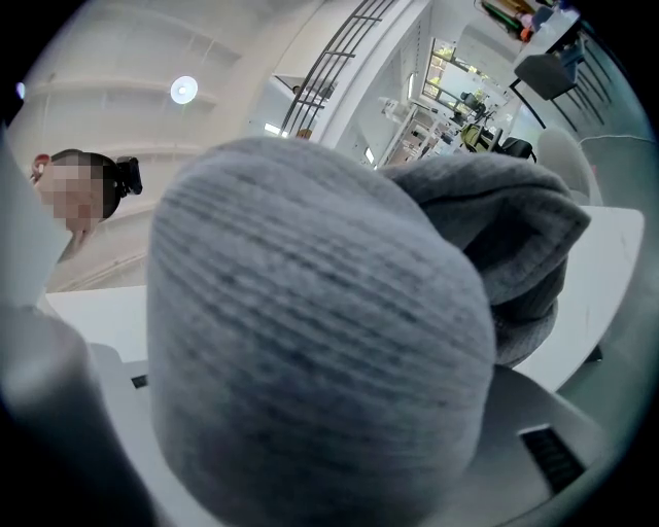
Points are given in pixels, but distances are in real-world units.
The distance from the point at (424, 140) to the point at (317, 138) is 1.78 m.
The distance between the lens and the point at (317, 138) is 2.30 m.
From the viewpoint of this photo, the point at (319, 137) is 2.28 m away.
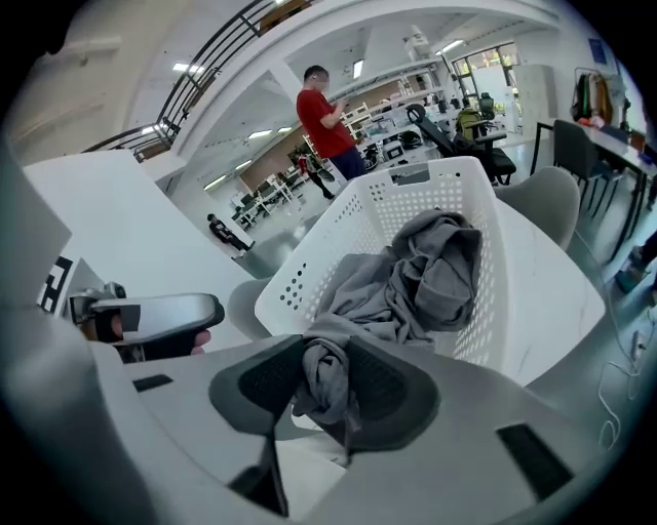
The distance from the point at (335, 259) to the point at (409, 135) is 2.86 m.
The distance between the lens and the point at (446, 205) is 0.27 m.
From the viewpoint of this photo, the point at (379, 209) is 0.38 m away.
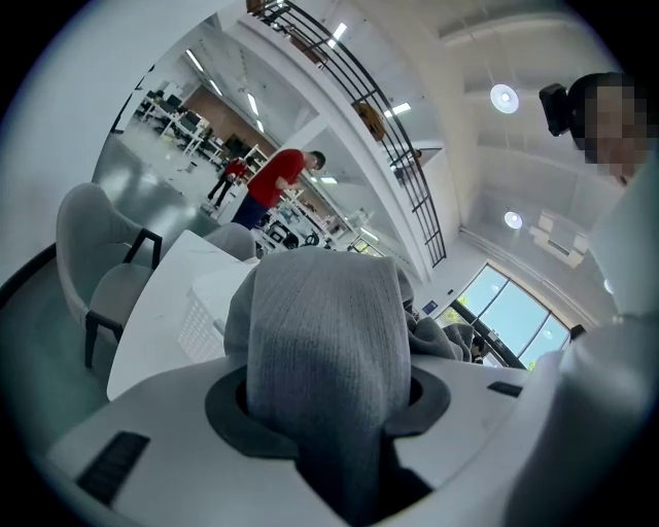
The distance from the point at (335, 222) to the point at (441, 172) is 3.41 m.
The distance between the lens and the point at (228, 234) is 0.95 m.
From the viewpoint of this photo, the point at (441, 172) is 3.36 m away.
